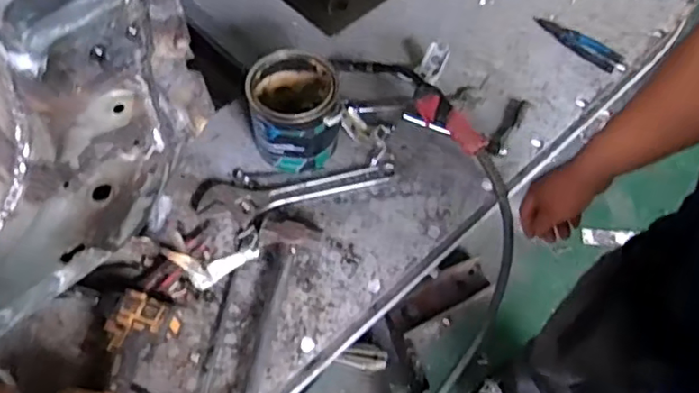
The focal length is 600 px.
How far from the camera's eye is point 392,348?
147.3cm

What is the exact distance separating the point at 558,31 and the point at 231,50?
743 millimetres

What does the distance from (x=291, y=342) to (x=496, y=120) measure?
0.605 m

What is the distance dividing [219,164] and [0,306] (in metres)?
0.577

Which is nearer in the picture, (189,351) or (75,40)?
(75,40)

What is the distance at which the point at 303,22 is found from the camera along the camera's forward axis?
4.326 ft

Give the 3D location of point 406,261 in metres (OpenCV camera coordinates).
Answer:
(0.099, 0.113, 1.027)

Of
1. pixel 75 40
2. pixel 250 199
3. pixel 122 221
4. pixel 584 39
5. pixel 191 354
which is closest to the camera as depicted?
pixel 75 40

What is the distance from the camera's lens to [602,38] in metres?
1.352

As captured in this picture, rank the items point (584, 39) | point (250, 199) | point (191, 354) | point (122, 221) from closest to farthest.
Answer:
1. point (122, 221)
2. point (191, 354)
3. point (250, 199)
4. point (584, 39)

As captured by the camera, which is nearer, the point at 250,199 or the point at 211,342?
the point at 211,342

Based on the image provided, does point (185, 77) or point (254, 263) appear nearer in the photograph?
point (185, 77)

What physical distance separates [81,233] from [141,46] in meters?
0.221

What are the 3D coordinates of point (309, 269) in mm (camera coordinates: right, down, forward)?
(-68, 125, 1010)

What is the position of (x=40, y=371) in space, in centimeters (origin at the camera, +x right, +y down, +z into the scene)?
(-47.1, 26.7, 90.7)

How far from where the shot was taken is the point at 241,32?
4.352 feet

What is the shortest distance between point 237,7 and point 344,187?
1.751ft

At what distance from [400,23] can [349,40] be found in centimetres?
12.5

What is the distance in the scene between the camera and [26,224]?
51.3 cm

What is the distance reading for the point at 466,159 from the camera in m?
1.140

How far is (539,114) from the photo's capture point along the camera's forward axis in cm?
122.0

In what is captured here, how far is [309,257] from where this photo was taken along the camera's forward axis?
102.0 cm

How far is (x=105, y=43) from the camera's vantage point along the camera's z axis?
0.432 m
